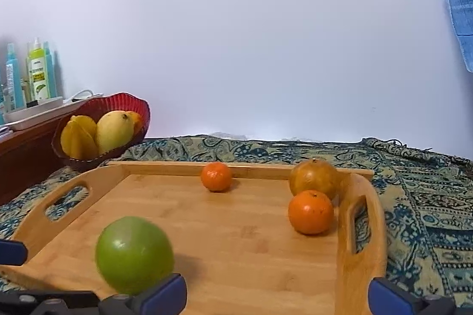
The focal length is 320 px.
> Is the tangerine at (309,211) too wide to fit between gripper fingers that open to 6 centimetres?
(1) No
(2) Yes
(1) No
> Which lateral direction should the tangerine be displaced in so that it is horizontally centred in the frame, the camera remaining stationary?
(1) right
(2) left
(2) left
